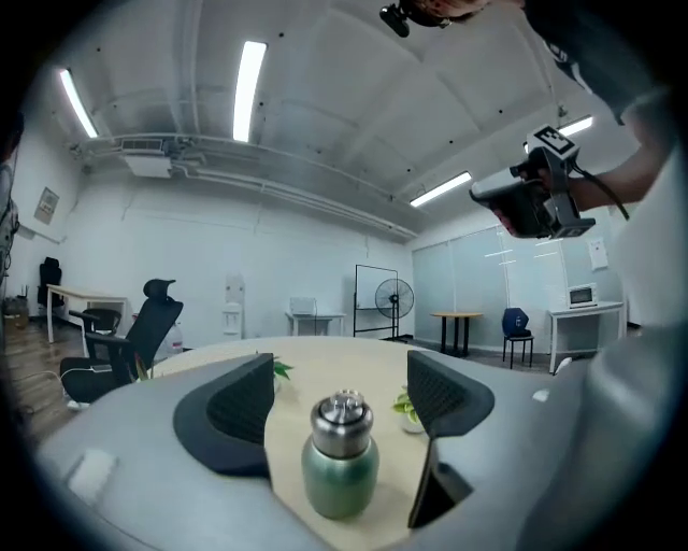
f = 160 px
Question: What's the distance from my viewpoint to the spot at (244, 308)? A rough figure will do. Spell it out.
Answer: Two hundred twenty-seven centimetres.

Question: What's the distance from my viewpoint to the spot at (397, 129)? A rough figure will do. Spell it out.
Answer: Two hundred ten centimetres.

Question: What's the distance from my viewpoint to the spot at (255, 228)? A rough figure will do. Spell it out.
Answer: Two hundred fifty-three centimetres.

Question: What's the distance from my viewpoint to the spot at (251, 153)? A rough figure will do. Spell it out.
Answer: Two hundred twenty-one centimetres.

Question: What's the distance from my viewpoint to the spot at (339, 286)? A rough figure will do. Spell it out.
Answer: Three hundred twenty centimetres.

